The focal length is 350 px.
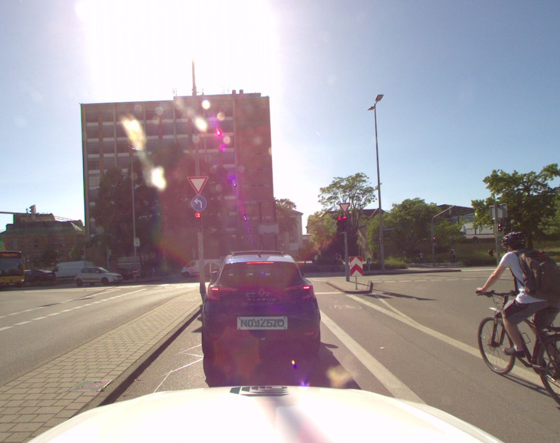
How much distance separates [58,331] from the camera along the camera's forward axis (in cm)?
717

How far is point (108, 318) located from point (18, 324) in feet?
7.35

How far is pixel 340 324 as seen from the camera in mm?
7424

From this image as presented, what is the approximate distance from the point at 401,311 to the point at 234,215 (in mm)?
72182

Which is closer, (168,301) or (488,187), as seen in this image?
(168,301)

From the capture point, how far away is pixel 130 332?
623 cm

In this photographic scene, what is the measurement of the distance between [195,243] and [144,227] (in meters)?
8.36

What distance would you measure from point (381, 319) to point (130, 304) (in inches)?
317

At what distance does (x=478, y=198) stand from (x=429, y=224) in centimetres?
1385

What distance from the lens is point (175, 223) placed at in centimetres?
4995

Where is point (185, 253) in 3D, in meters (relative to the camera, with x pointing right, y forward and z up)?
(-15.57, 56.04, -5.23)

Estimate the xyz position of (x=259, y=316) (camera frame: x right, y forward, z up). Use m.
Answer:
(-0.30, 4.88, -1.33)

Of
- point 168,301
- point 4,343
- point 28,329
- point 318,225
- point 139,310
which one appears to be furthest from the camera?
point 318,225

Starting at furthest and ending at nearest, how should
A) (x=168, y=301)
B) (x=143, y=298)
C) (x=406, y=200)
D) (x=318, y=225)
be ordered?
(x=318, y=225) → (x=406, y=200) → (x=143, y=298) → (x=168, y=301)

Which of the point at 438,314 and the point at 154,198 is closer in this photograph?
the point at 438,314

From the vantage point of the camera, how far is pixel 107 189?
49.6 meters

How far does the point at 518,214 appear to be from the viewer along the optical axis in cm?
4636

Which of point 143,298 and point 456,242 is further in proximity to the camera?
point 456,242

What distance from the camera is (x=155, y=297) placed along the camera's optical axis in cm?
1337

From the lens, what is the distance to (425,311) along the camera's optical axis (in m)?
9.10

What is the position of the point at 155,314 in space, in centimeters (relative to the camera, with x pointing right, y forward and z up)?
(-305, 820, -225)

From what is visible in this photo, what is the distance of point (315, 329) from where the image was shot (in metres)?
4.97

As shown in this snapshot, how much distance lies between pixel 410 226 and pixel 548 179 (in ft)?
67.1
